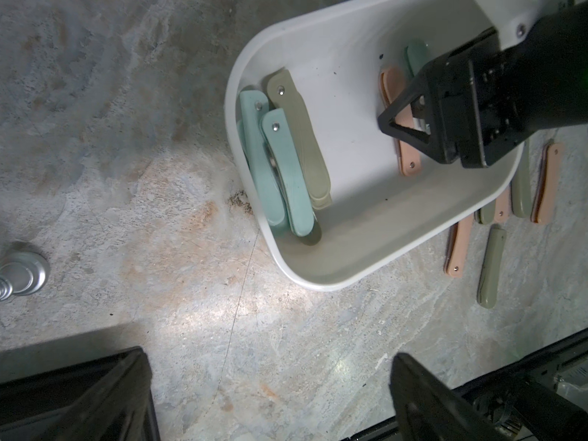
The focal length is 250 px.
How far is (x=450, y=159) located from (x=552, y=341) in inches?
17.85

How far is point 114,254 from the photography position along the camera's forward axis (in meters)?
0.175

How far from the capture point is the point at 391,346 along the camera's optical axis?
308mm

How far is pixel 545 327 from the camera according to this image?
0.433 metres

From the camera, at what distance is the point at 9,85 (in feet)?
0.454

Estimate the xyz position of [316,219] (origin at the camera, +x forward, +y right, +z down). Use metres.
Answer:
(0.237, 0.019, 0.000)

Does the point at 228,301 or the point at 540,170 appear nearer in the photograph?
the point at 228,301

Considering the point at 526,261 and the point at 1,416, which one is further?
the point at 526,261

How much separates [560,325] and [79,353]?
0.656 metres

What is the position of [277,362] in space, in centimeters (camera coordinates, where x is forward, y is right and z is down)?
(24.8, -1.8, 13.4)

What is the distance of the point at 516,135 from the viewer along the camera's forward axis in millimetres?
178

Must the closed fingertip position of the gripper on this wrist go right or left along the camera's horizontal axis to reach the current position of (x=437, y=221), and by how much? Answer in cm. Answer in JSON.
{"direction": "right", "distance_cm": 12.6}

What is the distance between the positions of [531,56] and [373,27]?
0.102 metres

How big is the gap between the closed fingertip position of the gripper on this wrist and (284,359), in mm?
177

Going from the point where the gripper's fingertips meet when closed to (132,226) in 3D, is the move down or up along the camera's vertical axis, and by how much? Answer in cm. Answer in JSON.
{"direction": "up", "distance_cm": 4.7}

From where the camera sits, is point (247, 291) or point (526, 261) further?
point (526, 261)

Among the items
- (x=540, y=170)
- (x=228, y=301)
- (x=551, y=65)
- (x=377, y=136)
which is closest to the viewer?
(x=551, y=65)

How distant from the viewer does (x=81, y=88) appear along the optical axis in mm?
154

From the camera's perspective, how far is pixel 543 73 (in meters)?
0.156

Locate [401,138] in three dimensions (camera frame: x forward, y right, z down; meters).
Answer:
(0.237, 0.095, -0.069)

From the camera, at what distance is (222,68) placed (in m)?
0.189

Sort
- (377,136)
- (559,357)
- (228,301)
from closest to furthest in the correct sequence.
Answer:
(228,301)
(377,136)
(559,357)

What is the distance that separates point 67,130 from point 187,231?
103mm

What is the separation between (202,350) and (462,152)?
9.96 inches

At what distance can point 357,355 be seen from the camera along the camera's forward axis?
0.946 feet

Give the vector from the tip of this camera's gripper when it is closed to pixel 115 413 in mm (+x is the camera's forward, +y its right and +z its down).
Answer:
(-26, -43, 3)

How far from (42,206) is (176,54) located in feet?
0.453
